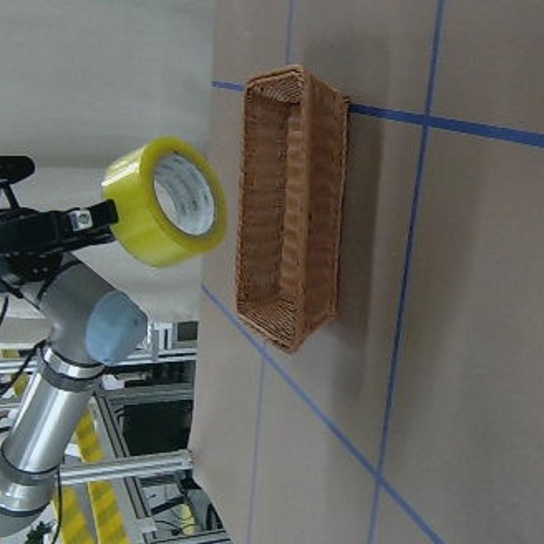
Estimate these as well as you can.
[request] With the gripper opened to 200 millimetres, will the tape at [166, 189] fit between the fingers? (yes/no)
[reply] Yes.
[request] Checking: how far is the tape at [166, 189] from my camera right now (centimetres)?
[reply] 73.3 centimetres.
